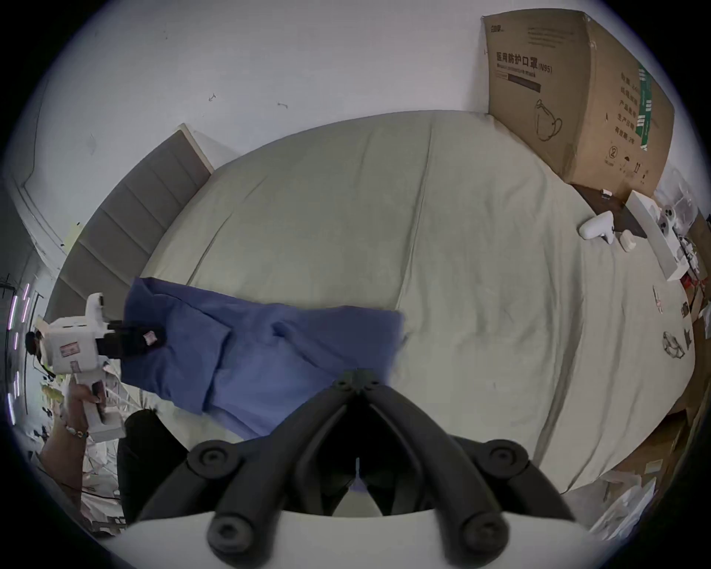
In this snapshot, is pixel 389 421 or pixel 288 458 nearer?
pixel 288 458

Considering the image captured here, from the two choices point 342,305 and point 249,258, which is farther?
point 249,258

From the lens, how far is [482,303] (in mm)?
234

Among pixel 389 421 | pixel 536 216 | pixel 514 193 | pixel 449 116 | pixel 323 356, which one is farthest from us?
pixel 449 116

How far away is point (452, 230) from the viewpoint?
11.96 inches

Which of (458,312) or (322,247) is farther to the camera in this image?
(322,247)

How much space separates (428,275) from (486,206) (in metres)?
0.19

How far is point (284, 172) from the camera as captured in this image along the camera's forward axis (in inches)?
22.41

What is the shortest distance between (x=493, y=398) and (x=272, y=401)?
0.795 feet

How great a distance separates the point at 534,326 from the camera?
0.20 m

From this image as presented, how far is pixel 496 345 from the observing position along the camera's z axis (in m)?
0.20

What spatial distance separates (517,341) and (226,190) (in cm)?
92.5

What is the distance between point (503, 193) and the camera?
12.69 inches

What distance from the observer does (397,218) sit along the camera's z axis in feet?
1.13

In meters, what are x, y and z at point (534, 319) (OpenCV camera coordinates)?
(0.228, 0.045, 0.202)

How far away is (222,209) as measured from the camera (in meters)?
0.56

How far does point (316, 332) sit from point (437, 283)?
0.17 meters

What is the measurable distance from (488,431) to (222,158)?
151.6 centimetres

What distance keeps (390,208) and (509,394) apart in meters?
0.34

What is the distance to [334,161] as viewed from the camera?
52.0 cm

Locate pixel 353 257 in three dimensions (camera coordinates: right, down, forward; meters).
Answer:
(-0.003, -0.042, 0.320)

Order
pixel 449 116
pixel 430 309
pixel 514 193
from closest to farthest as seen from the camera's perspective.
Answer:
pixel 430 309, pixel 514 193, pixel 449 116

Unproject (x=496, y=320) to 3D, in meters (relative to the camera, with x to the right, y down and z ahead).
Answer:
(0.172, 0.044, 0.218)
